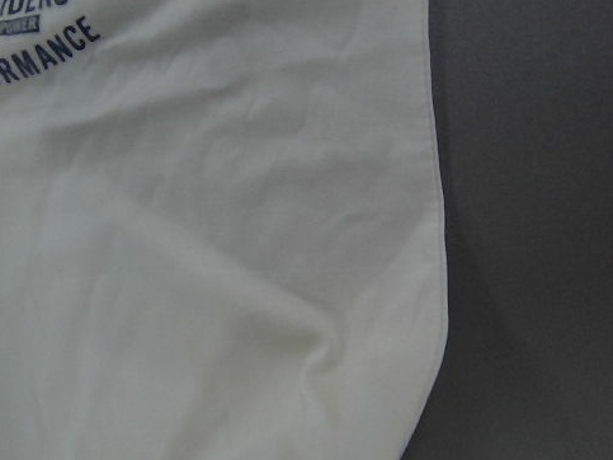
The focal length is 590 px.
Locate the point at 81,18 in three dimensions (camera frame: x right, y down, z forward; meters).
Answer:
(-0.089, -0.084, 0.235)

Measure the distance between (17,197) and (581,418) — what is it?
9.31 inches

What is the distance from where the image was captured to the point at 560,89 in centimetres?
21.2

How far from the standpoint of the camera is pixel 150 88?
0.234 metres

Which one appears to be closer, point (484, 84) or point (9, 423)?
point (484, 84)

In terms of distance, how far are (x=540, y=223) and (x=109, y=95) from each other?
173 millimetres

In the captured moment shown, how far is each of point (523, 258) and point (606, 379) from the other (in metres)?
0.052

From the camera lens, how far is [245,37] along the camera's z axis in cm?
22.8

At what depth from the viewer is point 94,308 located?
235 millimetres

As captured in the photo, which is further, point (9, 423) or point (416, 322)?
point (9, 423)

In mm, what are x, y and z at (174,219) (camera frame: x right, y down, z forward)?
(-52, -4, 233)

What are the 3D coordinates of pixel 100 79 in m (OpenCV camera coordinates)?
(-0.082, -0.060, 0.237)

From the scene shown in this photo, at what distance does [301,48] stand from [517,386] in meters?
0.149

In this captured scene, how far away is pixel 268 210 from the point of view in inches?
8.96

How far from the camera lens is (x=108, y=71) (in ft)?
0.776

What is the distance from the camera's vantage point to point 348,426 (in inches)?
8.10

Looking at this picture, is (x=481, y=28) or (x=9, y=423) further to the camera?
(x=9, y=423)

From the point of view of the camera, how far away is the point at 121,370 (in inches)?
9.22

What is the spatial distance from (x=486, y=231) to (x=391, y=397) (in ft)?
0.228

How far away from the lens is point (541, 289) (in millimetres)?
214

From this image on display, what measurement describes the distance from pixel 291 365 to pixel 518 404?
3.37 inches
